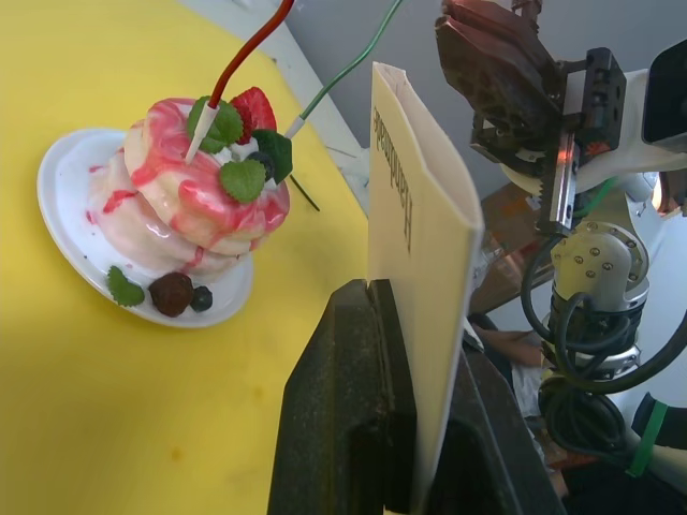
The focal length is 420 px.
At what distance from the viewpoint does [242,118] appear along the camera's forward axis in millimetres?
188

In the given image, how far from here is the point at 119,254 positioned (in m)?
0.186

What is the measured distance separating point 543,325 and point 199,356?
0.248 meters

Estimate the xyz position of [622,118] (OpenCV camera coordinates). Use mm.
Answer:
(122, -60, 182)

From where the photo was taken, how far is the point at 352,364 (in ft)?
0.207

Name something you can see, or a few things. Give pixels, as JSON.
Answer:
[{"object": "green candle", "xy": [349, 69]}]

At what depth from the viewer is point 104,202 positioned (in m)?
0.188

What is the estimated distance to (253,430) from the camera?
0.685 ft

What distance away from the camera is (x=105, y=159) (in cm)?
21.2

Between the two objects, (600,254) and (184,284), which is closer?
(184,284)

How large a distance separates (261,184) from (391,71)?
4.16 inches

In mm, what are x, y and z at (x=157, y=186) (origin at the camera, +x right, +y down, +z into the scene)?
(-76, -29, 174)

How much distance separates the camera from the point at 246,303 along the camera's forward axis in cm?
25.9

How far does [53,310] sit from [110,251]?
32 millimetres

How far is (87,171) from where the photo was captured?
0.202 meters

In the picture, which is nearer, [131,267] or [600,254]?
[131,267]

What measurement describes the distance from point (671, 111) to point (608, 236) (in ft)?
0.363

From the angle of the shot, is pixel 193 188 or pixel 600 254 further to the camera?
pixel 600 254
